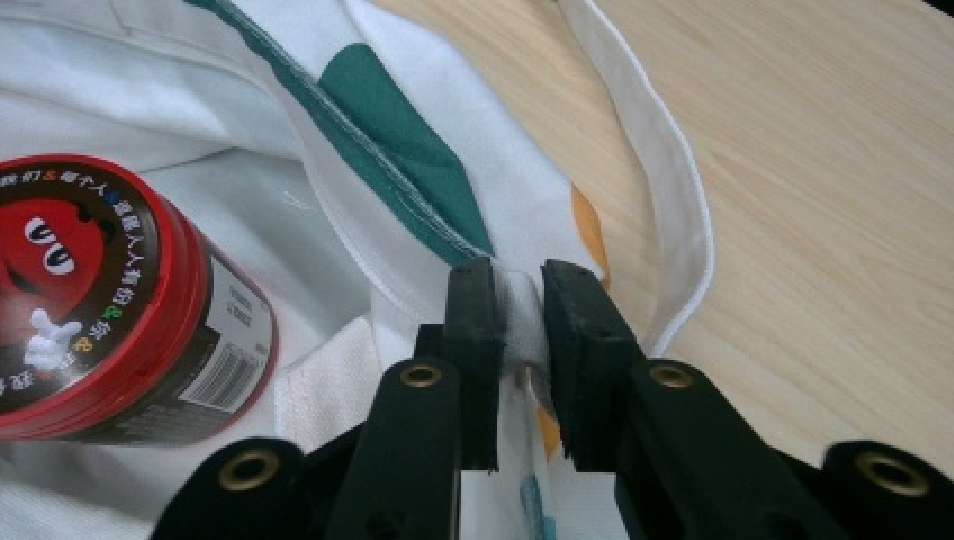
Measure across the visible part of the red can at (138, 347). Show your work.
Real size ≈ 6.9 cm
Opposite edges: (138, 178), (138, 442)
Size in pixels = 442 - 178 = 264 px
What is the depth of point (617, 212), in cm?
20.4
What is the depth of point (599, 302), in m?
0.087
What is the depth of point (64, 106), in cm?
17.1
